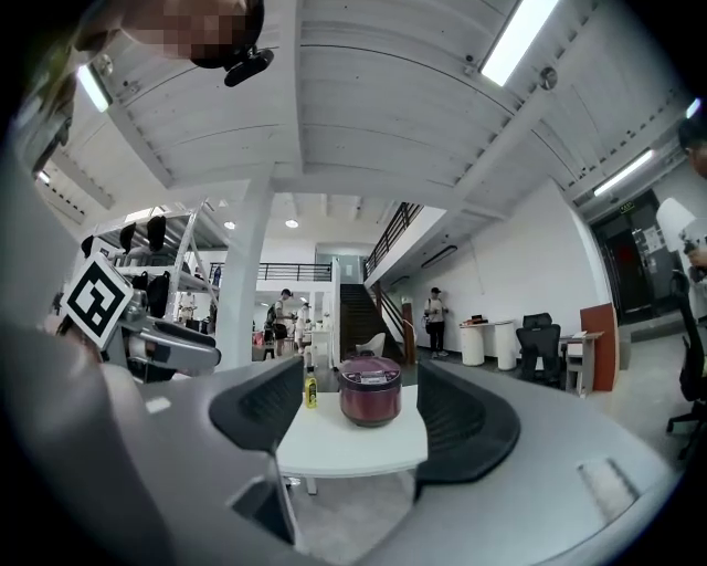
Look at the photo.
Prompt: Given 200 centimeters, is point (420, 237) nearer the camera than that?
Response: No.

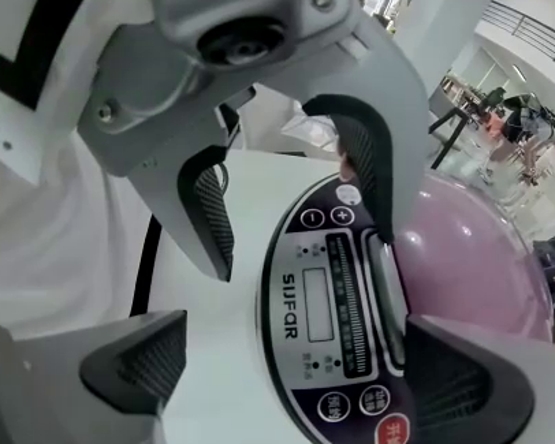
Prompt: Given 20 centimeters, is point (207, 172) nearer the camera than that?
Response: Yes.

